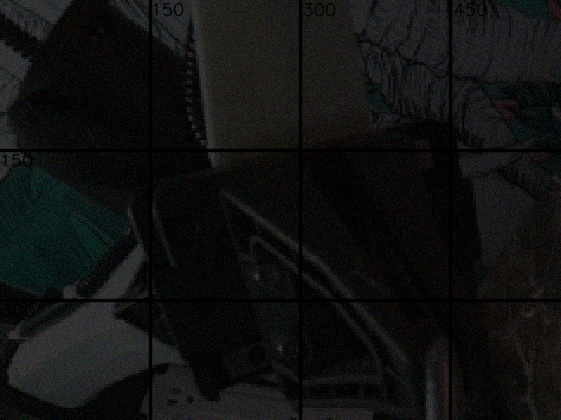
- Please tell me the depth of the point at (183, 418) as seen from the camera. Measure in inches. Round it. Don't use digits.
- eighteen inches
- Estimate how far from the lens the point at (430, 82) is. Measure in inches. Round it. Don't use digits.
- twenty-five inches
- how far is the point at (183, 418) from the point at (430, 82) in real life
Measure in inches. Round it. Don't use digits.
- seventeen inches
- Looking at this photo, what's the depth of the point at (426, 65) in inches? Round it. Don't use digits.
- twenty-five inches
